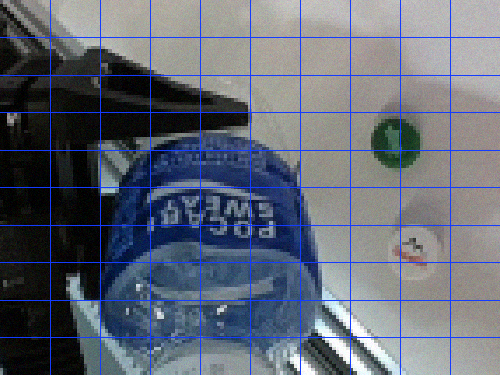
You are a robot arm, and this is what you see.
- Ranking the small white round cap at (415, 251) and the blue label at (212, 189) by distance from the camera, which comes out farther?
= small white round cap
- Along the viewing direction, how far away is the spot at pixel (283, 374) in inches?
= 12.7
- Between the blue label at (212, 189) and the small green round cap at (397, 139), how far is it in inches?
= 7.3
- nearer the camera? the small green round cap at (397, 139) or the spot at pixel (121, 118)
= spot at pixel (121, 118)
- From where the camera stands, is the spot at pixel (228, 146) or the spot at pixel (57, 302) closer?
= spot at pixel (57, 302)
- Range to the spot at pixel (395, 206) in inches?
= 11.7
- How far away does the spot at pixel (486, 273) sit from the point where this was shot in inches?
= 10.5
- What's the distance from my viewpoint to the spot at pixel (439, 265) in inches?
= 11.1
